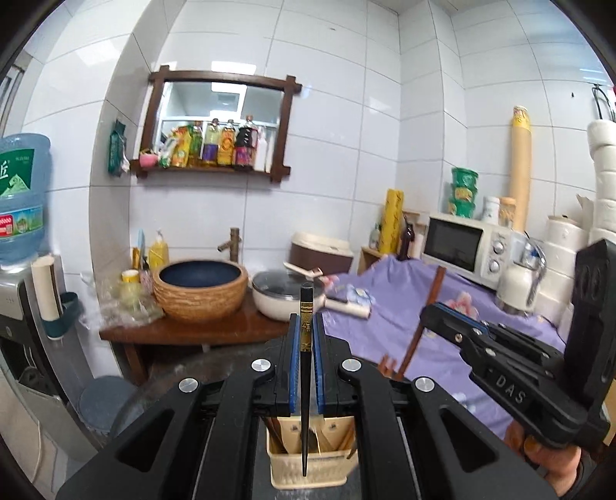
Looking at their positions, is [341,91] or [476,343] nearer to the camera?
[476,343]

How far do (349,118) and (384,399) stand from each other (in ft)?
4.59

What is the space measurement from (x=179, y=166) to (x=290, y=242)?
26.62 inches

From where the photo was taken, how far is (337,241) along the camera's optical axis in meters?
1.12

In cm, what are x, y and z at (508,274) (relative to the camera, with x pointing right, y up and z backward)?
(69.3, -5.5, -59.4)

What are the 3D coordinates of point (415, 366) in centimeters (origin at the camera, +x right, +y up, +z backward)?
(37.5, -37.3, -69.9)

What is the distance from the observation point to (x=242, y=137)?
2.969 feet

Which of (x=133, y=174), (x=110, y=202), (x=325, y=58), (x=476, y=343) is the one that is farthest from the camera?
(x=325, y=58)

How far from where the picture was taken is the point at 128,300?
662 mm

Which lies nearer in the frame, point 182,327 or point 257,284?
point 182,327

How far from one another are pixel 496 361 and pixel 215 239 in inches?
45.40

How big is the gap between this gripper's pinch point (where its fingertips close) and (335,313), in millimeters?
781

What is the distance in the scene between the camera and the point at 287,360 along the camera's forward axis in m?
0.09

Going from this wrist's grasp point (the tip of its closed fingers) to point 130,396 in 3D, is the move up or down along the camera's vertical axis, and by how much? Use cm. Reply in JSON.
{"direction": "down", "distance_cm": 29.7}

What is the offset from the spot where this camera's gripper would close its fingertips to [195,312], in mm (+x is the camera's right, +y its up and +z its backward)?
(-375, -145, -587)

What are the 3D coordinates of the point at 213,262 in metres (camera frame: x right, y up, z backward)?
(-0.425, -0.014, -1.016)

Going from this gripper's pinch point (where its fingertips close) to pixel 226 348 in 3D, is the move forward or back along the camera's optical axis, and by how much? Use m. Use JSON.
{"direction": "forward", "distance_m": 0.534}

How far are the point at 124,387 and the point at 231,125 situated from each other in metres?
1.21

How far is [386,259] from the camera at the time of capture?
1180 mm

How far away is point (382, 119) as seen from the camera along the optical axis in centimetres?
123.0

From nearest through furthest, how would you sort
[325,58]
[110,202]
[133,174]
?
1. [110,202]
2. [133,174]
3. [325,58]

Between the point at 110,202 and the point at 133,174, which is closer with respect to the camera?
the point at 110,202

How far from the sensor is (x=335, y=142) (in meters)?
1.18

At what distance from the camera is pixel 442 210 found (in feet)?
3.58

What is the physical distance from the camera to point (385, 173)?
4.393 ft

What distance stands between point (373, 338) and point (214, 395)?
0.83 meters

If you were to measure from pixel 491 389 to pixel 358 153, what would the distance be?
135.7 centimetres
